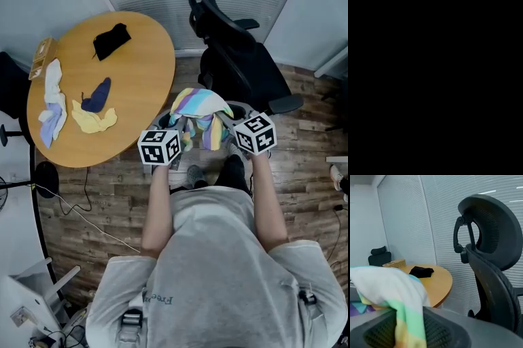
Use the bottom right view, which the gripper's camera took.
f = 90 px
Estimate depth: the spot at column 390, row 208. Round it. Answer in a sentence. The spot at column 390, row 208 has a depth from the camera of 125 cm.
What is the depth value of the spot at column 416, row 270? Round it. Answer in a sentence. In camera coordinates, the spot at column 416, row 270 has a depth of 79 cm.
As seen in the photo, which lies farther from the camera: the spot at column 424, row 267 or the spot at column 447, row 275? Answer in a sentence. In this photo, of the spot at column 424, row 267 and the spot at column 447, row 275, the more distant one is the spot at column 424, row 267.
